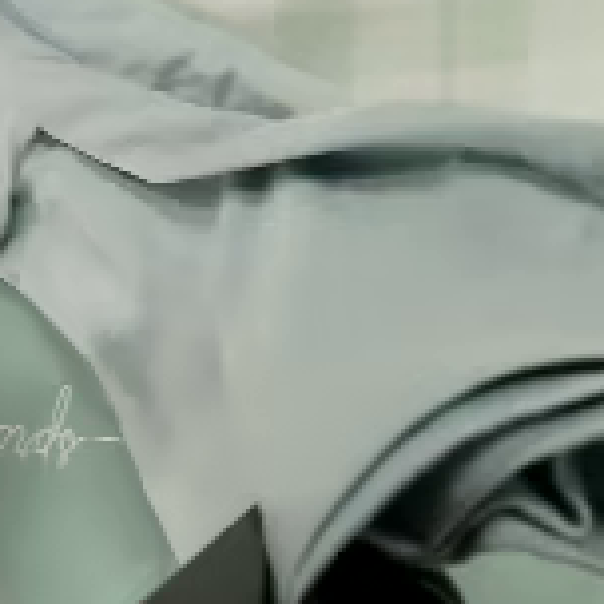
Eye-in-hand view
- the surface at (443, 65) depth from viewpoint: 39.8 centimeters
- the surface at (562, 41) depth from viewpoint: 37.7 centimeters
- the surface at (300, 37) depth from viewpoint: 42.7 centimeters
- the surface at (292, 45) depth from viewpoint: 42.7 centimeters
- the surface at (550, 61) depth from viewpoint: 37.9 centimeters
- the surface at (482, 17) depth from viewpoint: 39.2 centimeters
